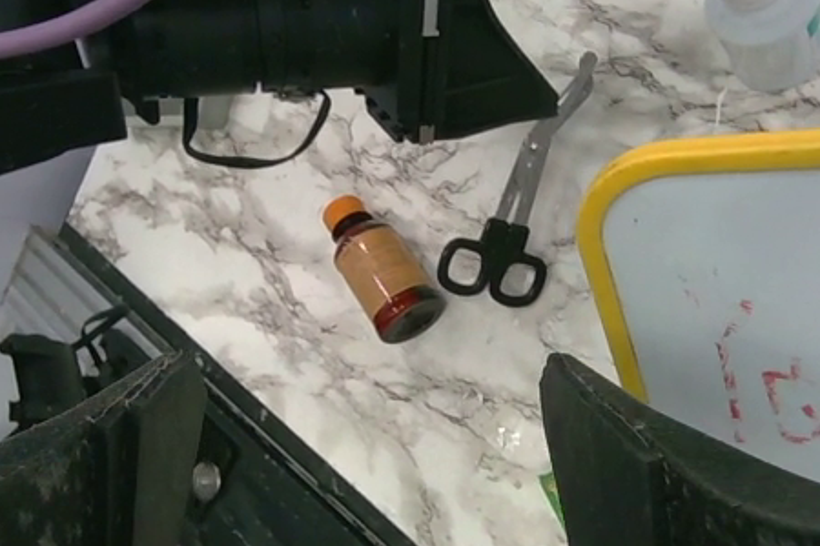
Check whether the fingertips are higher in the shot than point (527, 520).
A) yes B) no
A) yes
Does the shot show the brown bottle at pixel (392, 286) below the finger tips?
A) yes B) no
B) no
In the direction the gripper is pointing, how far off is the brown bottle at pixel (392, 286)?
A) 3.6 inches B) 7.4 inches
B) 7.4 inches
